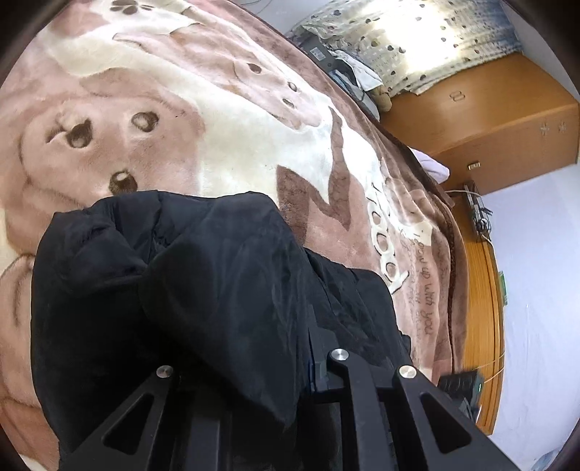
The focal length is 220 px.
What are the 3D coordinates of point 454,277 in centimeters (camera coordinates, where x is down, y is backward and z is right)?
(9.8, -72.5, 68.6)

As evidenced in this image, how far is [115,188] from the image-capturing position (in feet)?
0.51

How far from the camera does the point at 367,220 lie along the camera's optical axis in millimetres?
482

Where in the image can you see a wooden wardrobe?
(482,123)

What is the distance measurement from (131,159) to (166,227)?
9.6 centimetres

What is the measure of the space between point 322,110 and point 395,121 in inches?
42.95

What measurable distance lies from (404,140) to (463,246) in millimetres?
750

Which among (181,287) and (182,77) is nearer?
(181,287)

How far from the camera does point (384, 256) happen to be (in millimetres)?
514

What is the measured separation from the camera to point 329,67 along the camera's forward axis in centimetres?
95.9

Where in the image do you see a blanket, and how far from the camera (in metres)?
[203,120], 0.232 metres

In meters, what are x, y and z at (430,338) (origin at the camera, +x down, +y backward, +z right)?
(0.283, -0.590, 0.473)

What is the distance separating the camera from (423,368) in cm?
55.6

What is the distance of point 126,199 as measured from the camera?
137 mm

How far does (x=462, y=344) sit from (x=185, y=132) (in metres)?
1.12

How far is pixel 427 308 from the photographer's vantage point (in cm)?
61.9

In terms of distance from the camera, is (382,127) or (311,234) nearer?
(311,234)

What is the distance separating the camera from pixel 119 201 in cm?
13.2

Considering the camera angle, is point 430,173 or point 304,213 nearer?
point 304,213
